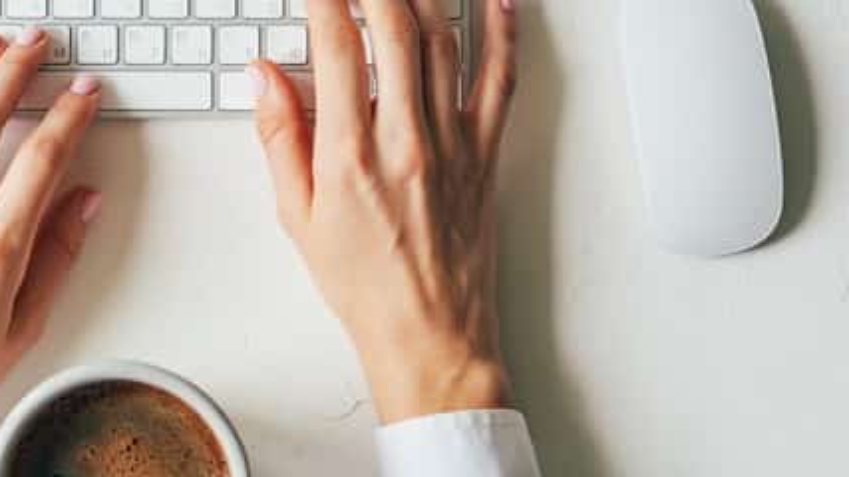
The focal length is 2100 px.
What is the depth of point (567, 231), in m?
0.922
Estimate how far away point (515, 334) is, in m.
0.921
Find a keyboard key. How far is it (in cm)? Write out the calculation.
Position in the image: (128, 90)
Edges: (24, 92), (209, 90)
Size in the image = sqrt((209 - 24)^2 + (92 - 90)^2) = 185 px
True size ≈ 8.0 cm
Depth = focal length * true size / size in the image = 2100 * 8.0 / 185 = 90.8 cm
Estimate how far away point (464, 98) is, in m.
0.925
